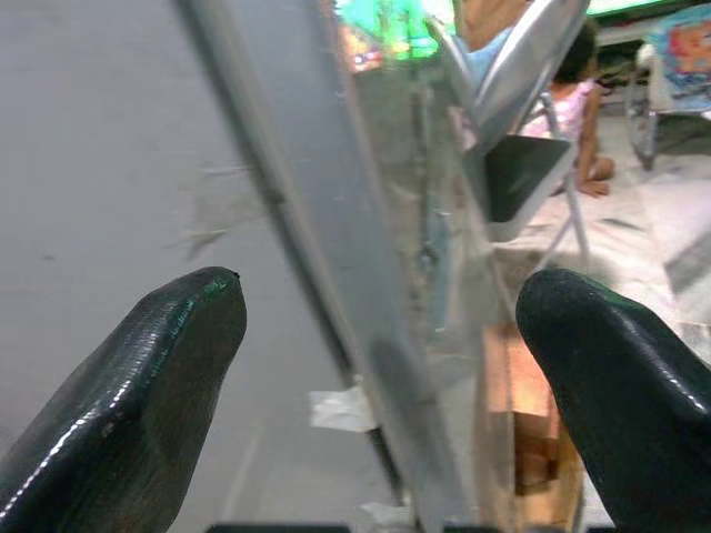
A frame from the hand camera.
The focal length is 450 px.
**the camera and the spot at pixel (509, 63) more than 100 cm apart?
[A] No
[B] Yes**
A

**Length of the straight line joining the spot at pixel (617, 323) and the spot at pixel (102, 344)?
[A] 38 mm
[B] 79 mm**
B

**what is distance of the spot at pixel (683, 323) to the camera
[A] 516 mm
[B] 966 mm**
B

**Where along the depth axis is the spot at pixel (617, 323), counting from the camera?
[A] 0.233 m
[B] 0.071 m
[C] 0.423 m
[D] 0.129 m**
B

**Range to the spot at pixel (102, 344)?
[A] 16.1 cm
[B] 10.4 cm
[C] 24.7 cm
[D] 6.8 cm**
D

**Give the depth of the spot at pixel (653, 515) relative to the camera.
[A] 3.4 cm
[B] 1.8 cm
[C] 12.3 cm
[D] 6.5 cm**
D

